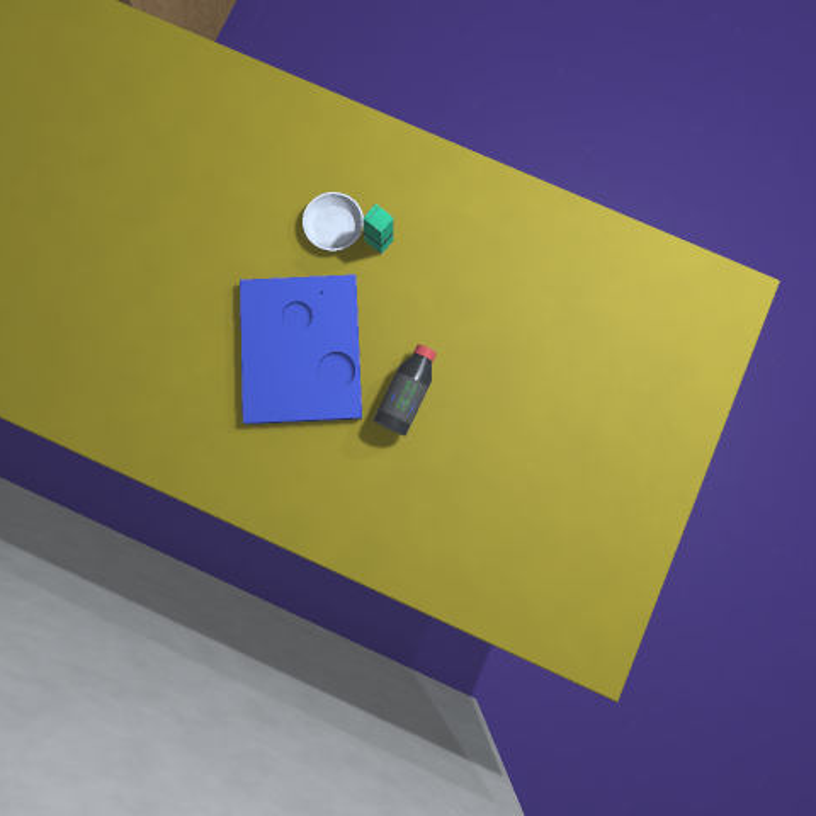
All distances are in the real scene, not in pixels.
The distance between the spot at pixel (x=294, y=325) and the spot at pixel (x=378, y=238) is 6.5 inches.
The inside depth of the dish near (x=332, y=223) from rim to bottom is 0.6 inches.
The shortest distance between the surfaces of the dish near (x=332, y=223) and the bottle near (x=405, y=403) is 6.8 inches.
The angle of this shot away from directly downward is 7°.
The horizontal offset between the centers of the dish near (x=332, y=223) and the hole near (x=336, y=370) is 8.4 inches.
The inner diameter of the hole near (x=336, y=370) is 2.0 inches.
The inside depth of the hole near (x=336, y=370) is 0.3 inches.
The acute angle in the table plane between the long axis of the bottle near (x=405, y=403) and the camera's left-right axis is 65°.
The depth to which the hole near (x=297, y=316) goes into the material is 0.3 inches.
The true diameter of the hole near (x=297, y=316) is 1.7 inches.
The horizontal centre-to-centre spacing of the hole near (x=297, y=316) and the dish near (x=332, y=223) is 5.7 inches.
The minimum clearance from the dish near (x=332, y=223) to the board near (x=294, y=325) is 1.4 inches.
